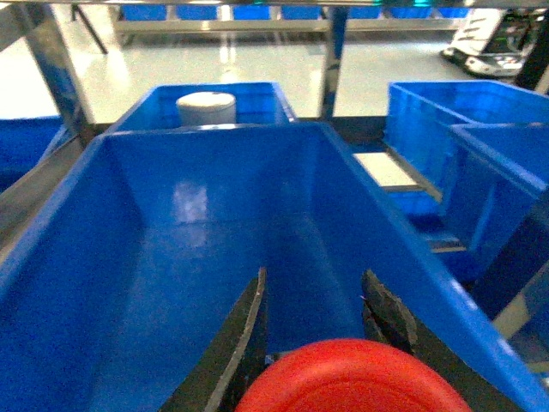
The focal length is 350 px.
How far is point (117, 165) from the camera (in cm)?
53.9
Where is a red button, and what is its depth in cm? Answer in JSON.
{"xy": [352, 377], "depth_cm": 6.2}
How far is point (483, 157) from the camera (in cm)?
49.5
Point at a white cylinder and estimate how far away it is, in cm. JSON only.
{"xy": [205, 107], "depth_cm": 82.7}
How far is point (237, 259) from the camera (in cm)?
54.9
